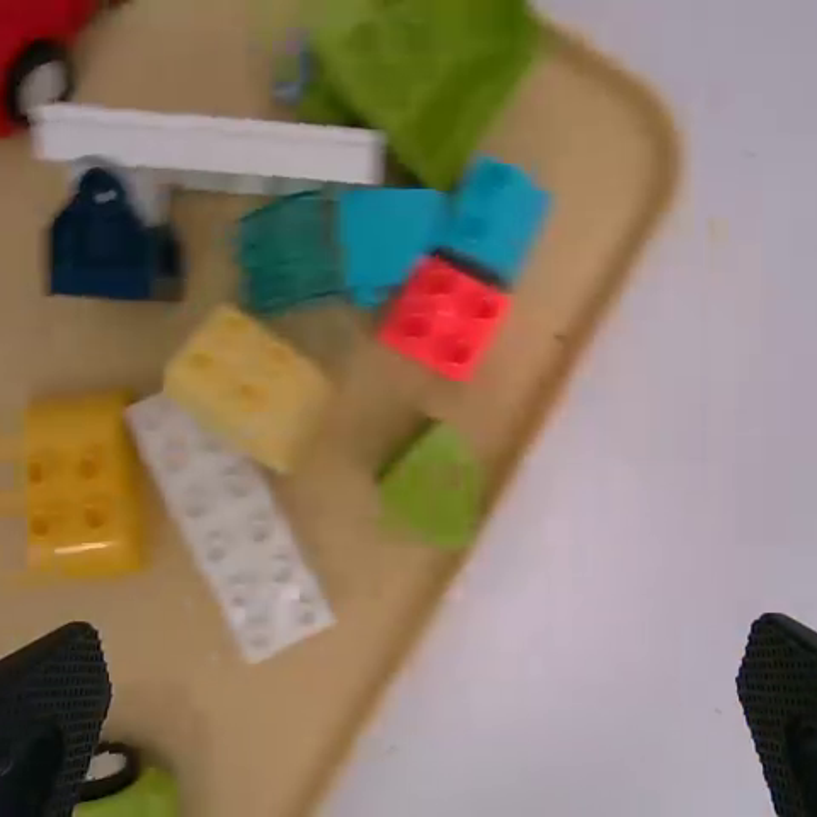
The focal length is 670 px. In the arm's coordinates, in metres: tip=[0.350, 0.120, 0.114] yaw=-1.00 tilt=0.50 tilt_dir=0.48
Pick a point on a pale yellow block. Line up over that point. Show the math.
Pale yellow block: at (247, 387)
Going straight down, the gripper lands at: (408, 539)
Gap right in the picture ~ -0.052 m
Gap up in the picture ~ 0.049 m
Picture right, in the arm's axes = (cos(yaw), sin(yaw)) = (cos(-1.00), sin(-1.00)) = (0.540, -0.841)
Picture up, in the arm's axes = (-sin(yaw), cos(yaw)) = (0.841, 0.540)
Move = gap right * picture right + gap up * picture up = -0.052 * (0.540, -0.841) + 0.049 * (0.841, 0.540) = (0.013, 0.070) m
Target = tip + move = (0.350, 0.120) + (0.013, 0.070) = (0.363, 0.190) m
Distance to move = sqrt(0.013**2 + 0.070**2) = 0.071 m
Lined up to begin with (within 0.02 m)? 0.071 >= 0.02, so no
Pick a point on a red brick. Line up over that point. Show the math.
Red brick: at (443, 315)
Going straight down, the gripper lands at: (408, 539)
Gap right in the picture ~ 0.011 m
Gap up in the picture ~ 0.071 m
Picture right, in the arm's axes = (cos(yaw), sin(yaw)) = (cos(-1.00), sin(-1.00)) = (0.540, -0.841)
Picture up, in the arm's axes = (-sin(yaw), cos(yaw)) = (0.841, 0.540)
Move = gap right * picture right + gap up * picture up = 0.011 * (0.540, -0.841) + 0.071 * (0.841, 0.540) = (0.066, 0.029) m
Target = tip + move = (0.350, 0.120) + (0.066, 0.029) = (0.416, 0.149) m
Distance to move = sqrt(0.066**2 + 0.029**2) = 0.072 m
Lined up to begin with (within 0.02 m)? 0.072 >= 0.02, so no
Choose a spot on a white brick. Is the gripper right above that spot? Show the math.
White brick: at (234, 530)
Going straight down, the gripper lands at: (408, 539)
Gap right in the picture ~ -0.060 m
Gap up in the picture ~ 0.001 m
Picture right, in the arm's axes = (cos(yaw), sin(yaw)) = (cos(-1.00), sin(-1.00)) = (0.540, -0.841)
Picture up, in the arm's axes = (-sin(yaw), cos(yaw)) = (0.841, 0.540)
Move = gap right * picture right + gap up * picture up = -0.060 * (0.540, -0.841) + 0.001 * (0.841, 0.540) = (-0.032, 0.051) m
Target = tip + move = (0.350, 0.120) + (-0.032, 0.051) = (0.318, 0.171) m
Distance to move = sqrt((-0.032)**2 + 0.051**2) = 0.060 m
Lined up (within 0.02 m)? 0.060 >= 0.02, so no
